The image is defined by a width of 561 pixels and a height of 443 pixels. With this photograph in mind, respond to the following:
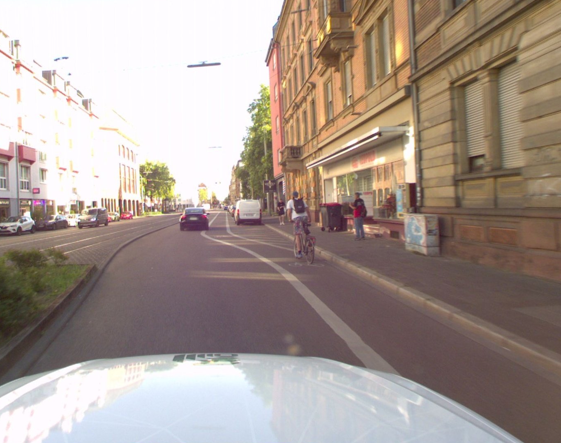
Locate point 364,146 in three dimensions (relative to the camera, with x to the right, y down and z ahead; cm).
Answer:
(286, -268, 1515)

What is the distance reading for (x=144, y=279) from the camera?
326 inches

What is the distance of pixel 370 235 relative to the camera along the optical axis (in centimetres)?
1476

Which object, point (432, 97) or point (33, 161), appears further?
point (33, 161)

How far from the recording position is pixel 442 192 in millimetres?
11110

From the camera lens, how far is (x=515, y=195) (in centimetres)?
887

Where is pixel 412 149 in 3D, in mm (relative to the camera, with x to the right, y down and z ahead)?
(3632, -2079, 12412)

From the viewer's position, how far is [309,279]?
872 centimetres

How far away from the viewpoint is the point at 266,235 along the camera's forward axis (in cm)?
2079

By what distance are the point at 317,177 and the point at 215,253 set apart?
43.0 ft

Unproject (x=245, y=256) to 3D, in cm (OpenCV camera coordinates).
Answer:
(-117, 107, 1243)

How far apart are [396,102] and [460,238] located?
475cm

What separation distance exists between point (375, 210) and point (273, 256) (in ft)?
16.4

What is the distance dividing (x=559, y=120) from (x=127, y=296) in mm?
7730

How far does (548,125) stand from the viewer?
7.73 metres

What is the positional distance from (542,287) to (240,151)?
66797 millimetres

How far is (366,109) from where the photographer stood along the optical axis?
15.6 metres

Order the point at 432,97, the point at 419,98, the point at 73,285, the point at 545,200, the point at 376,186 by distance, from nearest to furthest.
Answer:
the point at 73,285 → the point at 545,200 → the point at 432,97 → the point at 419,98 → the point at 376,186

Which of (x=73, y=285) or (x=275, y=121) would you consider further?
(x=275, y=121)

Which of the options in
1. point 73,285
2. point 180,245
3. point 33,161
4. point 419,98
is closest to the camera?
point 73,285

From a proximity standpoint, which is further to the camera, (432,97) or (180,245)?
(180,245)

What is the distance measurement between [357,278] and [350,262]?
131 cm

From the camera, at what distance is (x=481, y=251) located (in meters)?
9.49
